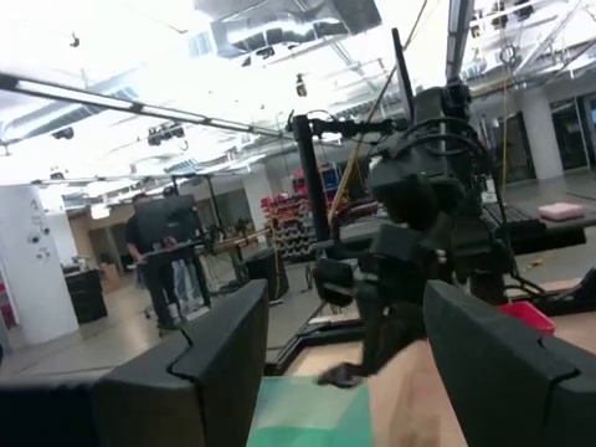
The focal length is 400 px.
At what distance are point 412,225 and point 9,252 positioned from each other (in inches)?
194.26

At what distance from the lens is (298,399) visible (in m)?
0.520

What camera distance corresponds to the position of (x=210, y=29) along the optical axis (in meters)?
3.534

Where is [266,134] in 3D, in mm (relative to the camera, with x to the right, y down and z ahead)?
(-380, -1086, 4952)

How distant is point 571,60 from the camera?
4425 millimetres

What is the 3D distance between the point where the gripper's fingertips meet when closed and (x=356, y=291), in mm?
311

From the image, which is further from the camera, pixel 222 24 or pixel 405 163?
pixel 222 24

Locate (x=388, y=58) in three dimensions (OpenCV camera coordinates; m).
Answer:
(1.055, -1.917, 4.654)

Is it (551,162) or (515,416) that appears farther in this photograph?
(551,162)

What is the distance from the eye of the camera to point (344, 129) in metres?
1.253

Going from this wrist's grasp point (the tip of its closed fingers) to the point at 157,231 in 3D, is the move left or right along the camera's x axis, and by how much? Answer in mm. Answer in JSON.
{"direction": "left", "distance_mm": 1298}

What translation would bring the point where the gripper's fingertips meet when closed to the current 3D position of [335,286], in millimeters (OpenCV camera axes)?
(29, 50, 336)

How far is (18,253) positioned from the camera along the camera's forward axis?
168.88 inches

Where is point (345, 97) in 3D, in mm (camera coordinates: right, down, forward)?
(574, -1496, 4768)

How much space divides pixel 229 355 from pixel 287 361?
700mm

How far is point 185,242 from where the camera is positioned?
12.609 ft

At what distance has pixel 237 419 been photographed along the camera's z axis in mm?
75

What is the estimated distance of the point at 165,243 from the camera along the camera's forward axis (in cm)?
374.3

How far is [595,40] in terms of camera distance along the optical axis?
4361 mm

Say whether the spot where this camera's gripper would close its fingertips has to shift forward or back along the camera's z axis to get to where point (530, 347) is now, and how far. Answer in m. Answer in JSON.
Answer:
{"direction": "back", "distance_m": 0.043}

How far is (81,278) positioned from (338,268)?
513.6 cm

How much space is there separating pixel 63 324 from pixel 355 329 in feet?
15.429

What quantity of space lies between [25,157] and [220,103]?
2288 mm

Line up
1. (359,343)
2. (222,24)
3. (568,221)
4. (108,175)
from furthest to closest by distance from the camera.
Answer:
(108,175) > (222,24) > (568,221) > (359,343)

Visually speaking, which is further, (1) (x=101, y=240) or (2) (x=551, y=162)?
(1) (x=101, y=240)

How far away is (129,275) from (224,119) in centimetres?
228.0

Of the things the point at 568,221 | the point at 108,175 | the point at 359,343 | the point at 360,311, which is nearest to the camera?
the point at 360,311
